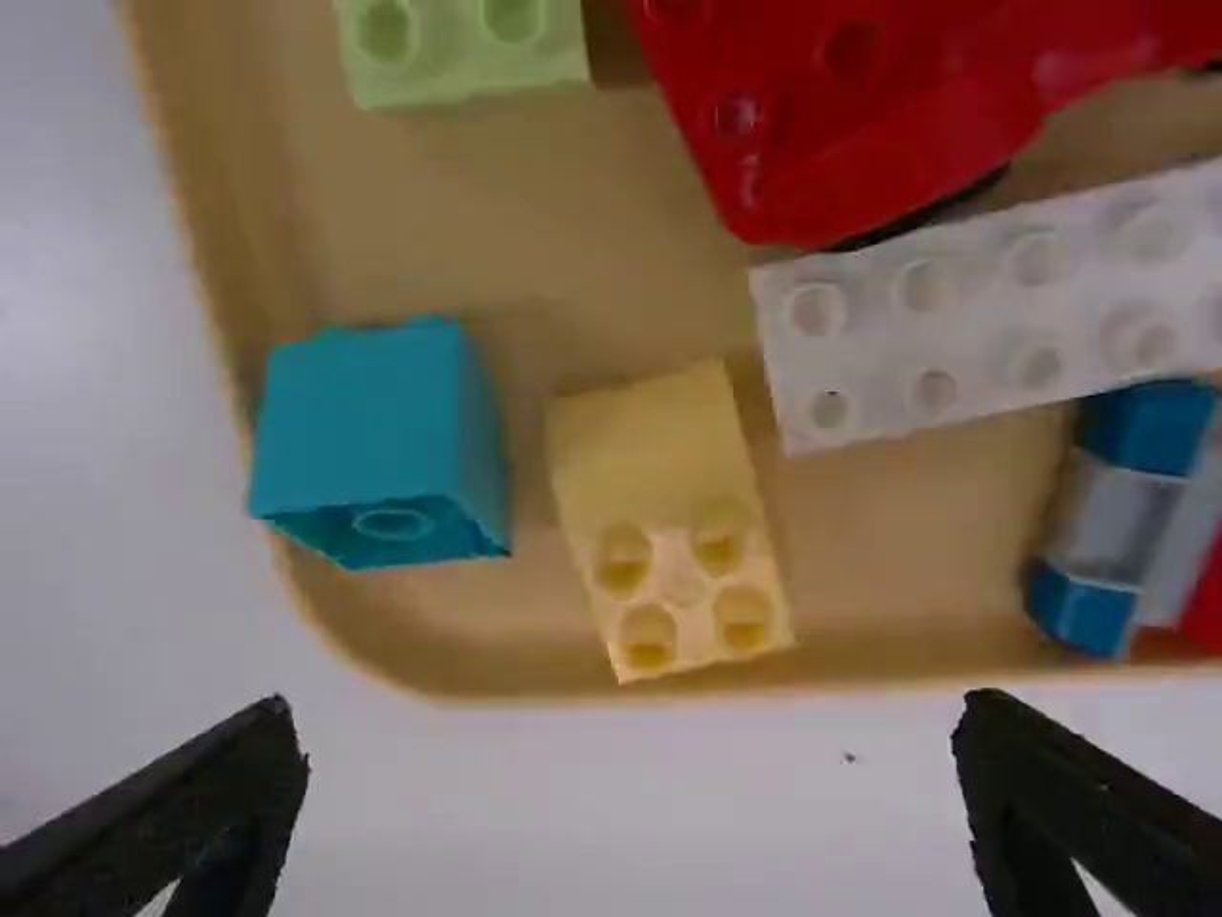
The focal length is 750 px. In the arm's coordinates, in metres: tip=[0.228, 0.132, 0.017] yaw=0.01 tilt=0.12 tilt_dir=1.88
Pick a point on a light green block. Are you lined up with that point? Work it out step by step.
Light green block: at (461, 39)
Going straight down, the gripper lands at: (637, 602)
Gap right in the picture ≈ -0.022 m
Gap up in the picture ≈ 0.084 m
Picture right, in the arm's axes = (cos(yaw), sin(yaw)) = (cos(0.01), sin(0.01)) = (1.000, 0.010)
Picture up, in the arm's axes = (-sin(yaw), cos(yaw)) = (-0.010, 1.000)
Move = gap right × picture right + gap up × picture up = -0.022 × (1.000, 0.010) + 0.084 × (-0.010, 1.000) = (-0.023, 0.084) m
Target = tip + move = (0.228, 0.132) + (-0.023, 0.084) = (0.205, 0.216) m
Distance to move = √((-0.023)² + 0.084²) = 0.087 m
Lined up (within 0.02 m)? 0.087 ≥ 0.02, so no
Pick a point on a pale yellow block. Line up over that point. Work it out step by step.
Pale yellow block: at (678, 518)
Going straight down, the gripper lands at: (637, 602)
Gap right in the picture ≈ 0.007 m
Gap up in the picture ≈ 0.017 m
Picture right, in the arm's axes = (cos(yaw), sin(yaw)) = (cos(0.01), sin(0.01)) = (1.000, 0.010)
Picture up, in the arm's axes = (-sin(yaw), cos(yaw)) = (-0.010, 1.000)
Move = gap right × picture right + gap up × picture up = 0.007 × (1.000, 0.010) + 0.017 × (-0.010, 1.000) = (0.007, 0.017) m
Target = tip + move = (0.228, 0.132) + (0.007, 0.017) = (0.235, 0.149) m
Distance to move = √(0.007² + 0.017²) = 0.018 m
Lined up already (within 0.02 m)? 0.018 < 0.02, so yes
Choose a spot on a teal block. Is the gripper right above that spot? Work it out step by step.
Teal block: at (373, 426)
Going straight down, the gripper lands at: (637, 602)
Gap right in the picture ≈ -0.041 m
Gap up in the picture ≈ 0.032 m
Picture right, in the arm's axes = (cos(yaw), sin(yaw)) = (cos(0.01), sin(0.01)) = (1.000, 0.010)
Picture up, in the arm's axes = (-sin(yaw), cos(yaw)) = (-0.010, 1.000)
Move = gap right × picture right + gap up × picture up = -0.041 × (1.000, 0.010) + 0.032 × (-0.010, 1.000) = (-0.041, 0.032) m
Target = tip + move = (0.228, 0.132) + (-0.041, 0.032) = (0.187, 0.164) m
Distance to move = √((-0.041)² + 0.032²) = 0.052 m
Lined up (within 0.02 m)? 0.052 ≥ 0.02, so no
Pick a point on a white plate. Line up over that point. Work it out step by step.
White plate: at (984, 308)
Going straight down, the gripper lands at: (637, 602)
Gap right in the picture ≈ 0.051 m
Gap up in the picture ≈ 0.049 m
Picture right, in the arm's axes = (cos(yaw), sin(yaw)) = (cos(0.01), sin(0.01)) = (1.000, 0.010)
Picture up, in the arm's axes = (-sin(yaw), cos(yaw)) = (-0.010, 1.000)
Move = gap right × picture right + gap up × picture up = 0.051 × (1.000, 0.010) + 0.049 × (-0.010, 1.000) = (0.051, 0.050) m
Target = tip + move = (0.228, 0.132) + (0.051, 0.050) = (0.279, 0.182) m
Distance to move = √(0.051² + 0.050²) = 0.071 m
Lined up already (within 0.02 m)? 0.071 ≥ 0.02, so no
